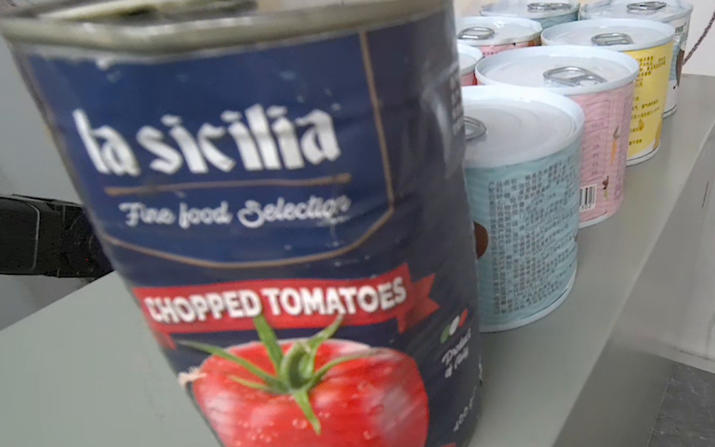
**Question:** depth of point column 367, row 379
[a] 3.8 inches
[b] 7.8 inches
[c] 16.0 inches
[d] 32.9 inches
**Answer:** a

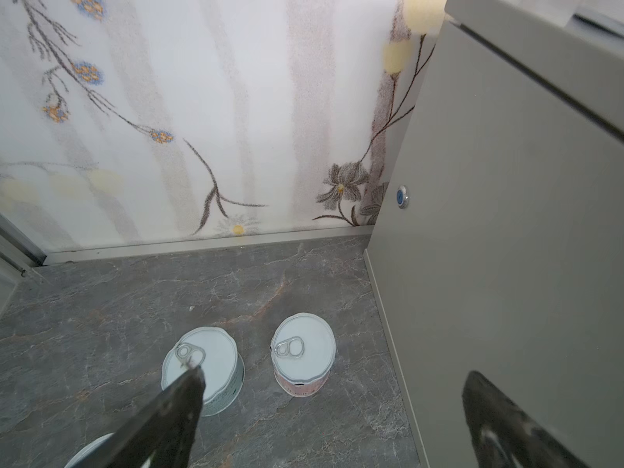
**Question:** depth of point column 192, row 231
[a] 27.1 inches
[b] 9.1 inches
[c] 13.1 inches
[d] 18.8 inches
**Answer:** d

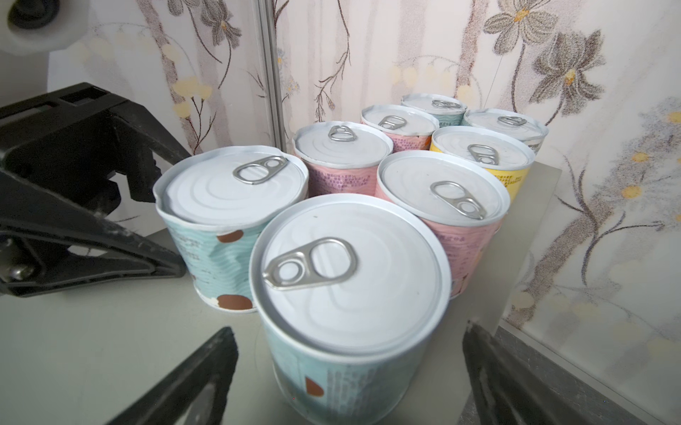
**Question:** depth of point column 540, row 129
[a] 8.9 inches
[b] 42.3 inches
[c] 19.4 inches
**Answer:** a

